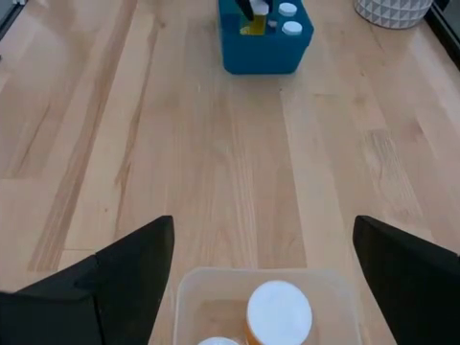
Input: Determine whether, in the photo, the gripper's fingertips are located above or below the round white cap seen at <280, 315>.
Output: above
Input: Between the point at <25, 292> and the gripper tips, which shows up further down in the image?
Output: the point at <25, 292>
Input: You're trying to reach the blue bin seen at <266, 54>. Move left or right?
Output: right
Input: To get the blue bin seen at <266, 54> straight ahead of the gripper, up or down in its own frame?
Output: up
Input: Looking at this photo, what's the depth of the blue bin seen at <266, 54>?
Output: ~423 mm
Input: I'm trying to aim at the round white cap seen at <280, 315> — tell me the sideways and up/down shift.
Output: right: 21 mm / down: 107 mm
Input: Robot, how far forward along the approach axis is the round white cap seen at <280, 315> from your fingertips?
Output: ~66 mm
